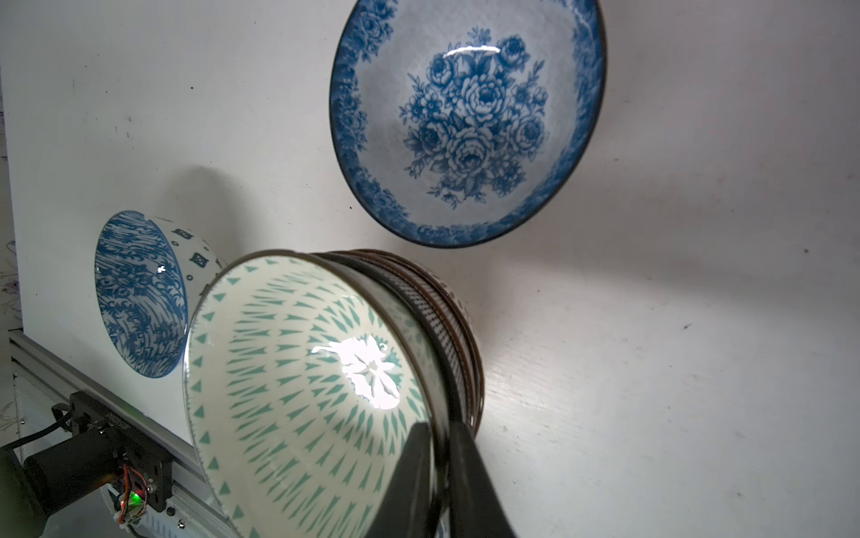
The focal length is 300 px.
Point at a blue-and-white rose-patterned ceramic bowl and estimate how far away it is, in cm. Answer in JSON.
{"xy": [467, 96], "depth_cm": 16.2}
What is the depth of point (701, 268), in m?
0.141
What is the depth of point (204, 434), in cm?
12.5
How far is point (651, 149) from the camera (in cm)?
14.3
